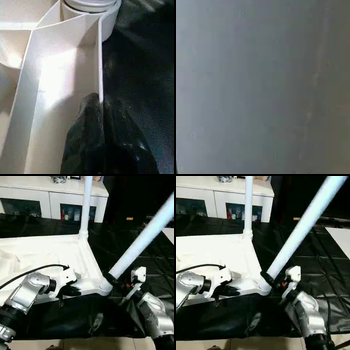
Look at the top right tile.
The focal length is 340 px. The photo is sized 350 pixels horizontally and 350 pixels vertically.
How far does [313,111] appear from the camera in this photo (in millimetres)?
53

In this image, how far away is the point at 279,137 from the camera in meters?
0.055

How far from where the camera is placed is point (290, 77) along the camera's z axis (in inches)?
1.96

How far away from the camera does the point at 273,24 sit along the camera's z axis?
0.151 feet

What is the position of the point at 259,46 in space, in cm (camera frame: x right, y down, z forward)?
(-0.1, -0.6, 4.8)

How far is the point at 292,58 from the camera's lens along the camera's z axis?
0.048 m

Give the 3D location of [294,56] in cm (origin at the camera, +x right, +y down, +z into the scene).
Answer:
(0.4, -0.4, 4.8)

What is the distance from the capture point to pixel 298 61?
0.049 meters

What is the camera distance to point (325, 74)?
50 millimetres

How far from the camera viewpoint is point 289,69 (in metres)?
0.049

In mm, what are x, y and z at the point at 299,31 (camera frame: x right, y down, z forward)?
(5, -7, 47)

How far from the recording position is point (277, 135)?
0.178 ft
